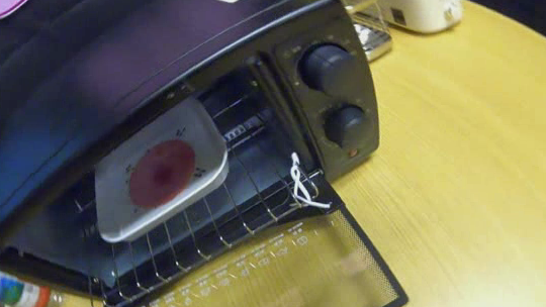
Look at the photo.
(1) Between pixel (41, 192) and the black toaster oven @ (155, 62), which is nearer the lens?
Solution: Pixel (41, 192), it seems.
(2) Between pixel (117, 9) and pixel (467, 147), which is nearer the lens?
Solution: Pixel (467, 147), it seems.
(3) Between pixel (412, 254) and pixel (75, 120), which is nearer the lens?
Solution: Pixel (75, 120), it seems.
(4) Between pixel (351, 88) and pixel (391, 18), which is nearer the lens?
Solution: Pixel (351, 88), it seems.
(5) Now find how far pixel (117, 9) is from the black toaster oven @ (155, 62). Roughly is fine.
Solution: Roughly 41 cm in a straight line.
